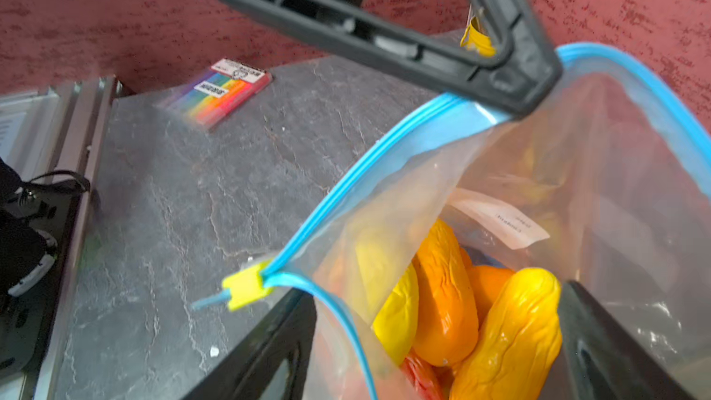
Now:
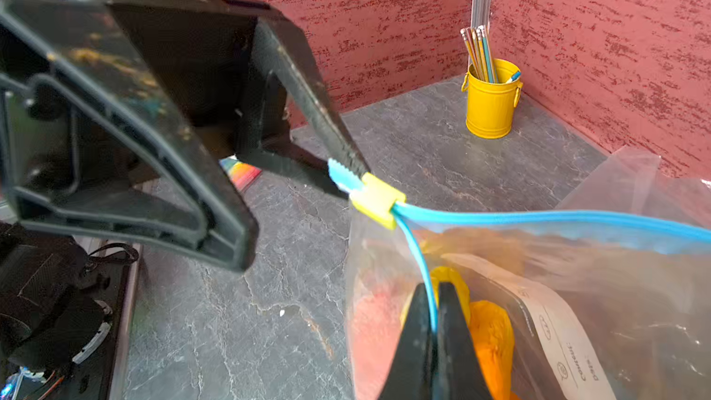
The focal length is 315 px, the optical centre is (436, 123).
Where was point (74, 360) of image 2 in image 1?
[10, 292]
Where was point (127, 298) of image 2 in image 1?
[76, 231]
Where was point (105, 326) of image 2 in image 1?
[48, 259]
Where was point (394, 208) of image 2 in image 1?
moved
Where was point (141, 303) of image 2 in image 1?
[92, 237]
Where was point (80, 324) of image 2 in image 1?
[19, 253]
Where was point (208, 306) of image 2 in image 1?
[168, 246]
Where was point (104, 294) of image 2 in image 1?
[49, 223]
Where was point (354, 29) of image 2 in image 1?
out of view
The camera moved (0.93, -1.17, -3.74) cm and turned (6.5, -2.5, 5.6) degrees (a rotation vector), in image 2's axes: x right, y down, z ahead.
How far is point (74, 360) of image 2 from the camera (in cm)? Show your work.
Same point in image 1: (10, 292)
Lens distortion: small, but non-square pixels can throw off triangulation
Estimated depth ≈ 32.2 cm
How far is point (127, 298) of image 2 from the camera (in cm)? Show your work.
Same point in image 1: (76, 231)
Lens distortion: small, but non-square pixels can throw off triangulation
Estimated depth ≈ 38.4 cm
